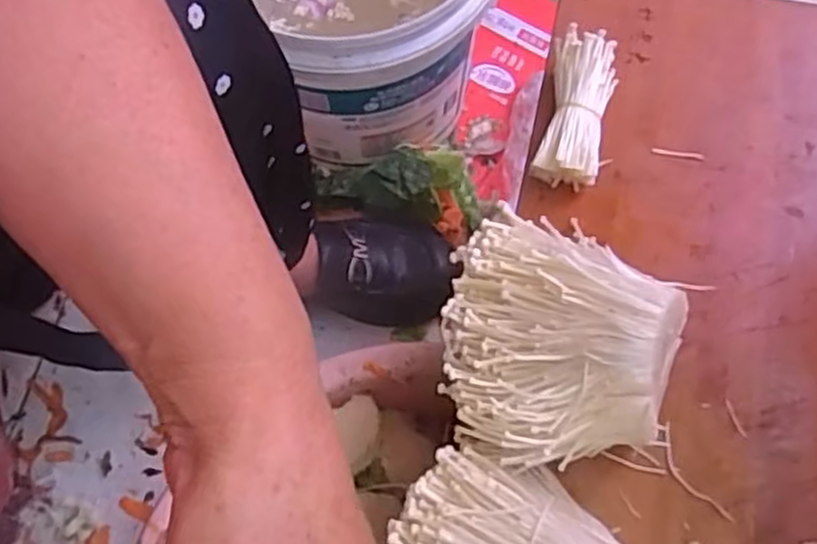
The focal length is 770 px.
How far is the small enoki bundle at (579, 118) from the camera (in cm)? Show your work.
Endpoints: (592, 31), (562, 184)
Physical span ~ 10.3 cm
Apparent span = sqrt((592 - 562)**2 + (184 - 31)**2) = 156 px
Depth = focal length * physical span / apparent span = 770 * 10.3 / 156 = 50.8 cm
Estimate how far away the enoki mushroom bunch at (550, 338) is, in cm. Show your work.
Endpoints: (506, 207), (508, 466)
Physical span ~ 14.1 cm
Apparent span = sqrt((508 - 506)**2 + (466 - 207)**2) = 259 px
Depth = focal length * physical span / apparent span = 770 * 14.1 / 259 = 41.9 cm
